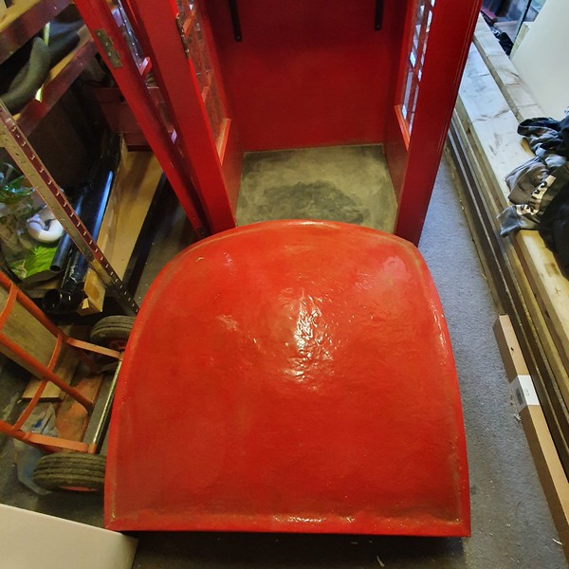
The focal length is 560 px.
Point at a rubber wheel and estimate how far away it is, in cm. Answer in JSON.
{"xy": [70, 471], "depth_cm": 196.0}
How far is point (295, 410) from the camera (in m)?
1.665
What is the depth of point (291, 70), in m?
2.730
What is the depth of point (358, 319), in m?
1.761
